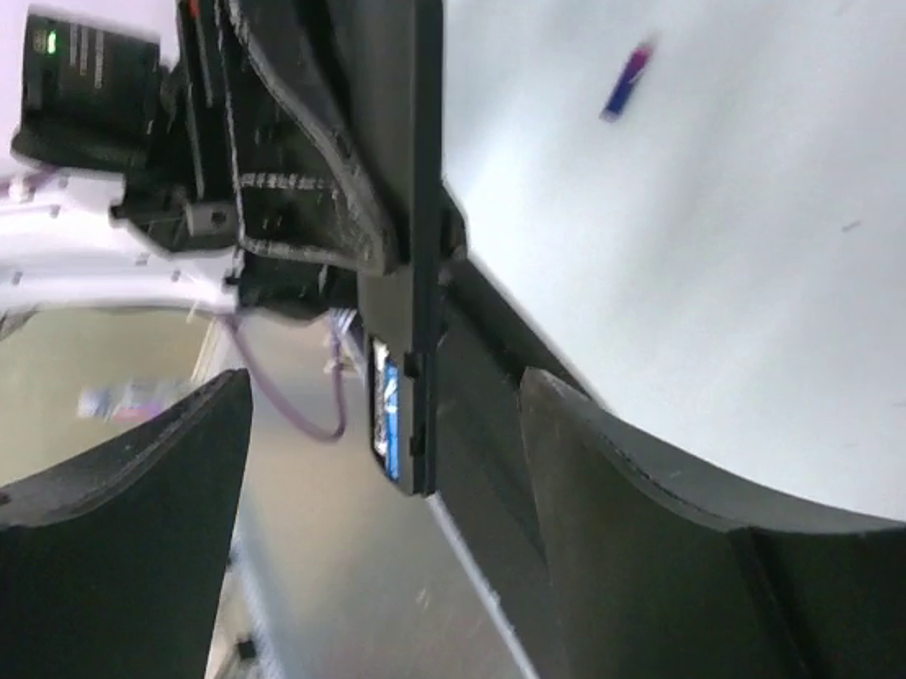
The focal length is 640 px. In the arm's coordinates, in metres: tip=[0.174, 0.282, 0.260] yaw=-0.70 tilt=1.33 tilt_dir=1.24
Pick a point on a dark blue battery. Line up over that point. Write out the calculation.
Dark blue battery: at (638, 59)
Going straight down, the gripper lands at: (843, 420)
Offset right in the image ≈ -0.068 m
Offset up in the image ≈ 0.217 m
Image right, in the arm's axes = (cos(yaw), sin(yaw)) = (cos(-0.70), sin(-0.70)) = (0.765, -0.644)
Image up, in the arm's axes = (-sin(yaw), cos(yaw)) = (0.644, 0.765)
Move = offset right × image right + offset up × image up = -0.068 × (0.765, -0.644) + 0.217 × (0.644, 0.765) = (0.088, 0.210) m
Goal = tip + move = (0.174, 0.282) + (0.088, 0.210) = (0.262, 0.492) m
Distance to move = √(0.088² + 0.210²) = 0.228 m
Already lined up (within 0.02 m)? 0.228 ≥ 0.02, so no
